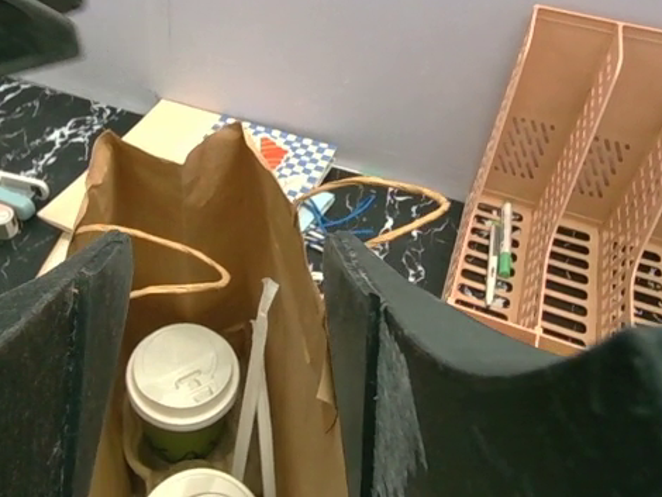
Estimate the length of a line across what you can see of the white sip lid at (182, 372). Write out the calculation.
Real size ~ 8.3 cm
Edges: (182, 324), (182, 431)
Size in pixels = 431 - 324 = 107 px
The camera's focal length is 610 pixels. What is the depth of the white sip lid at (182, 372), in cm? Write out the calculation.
Distance = focal length * real size / size in pixels = 610 * 8.3 / 107 = 47.3 cm
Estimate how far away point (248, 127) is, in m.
0.87
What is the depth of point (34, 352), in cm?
8.3
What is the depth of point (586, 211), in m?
0.75
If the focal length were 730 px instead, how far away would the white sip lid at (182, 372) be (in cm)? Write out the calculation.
Distance = focal length * real size / size in pixels = 730 * 8.3 / 107 = 56.6 cm
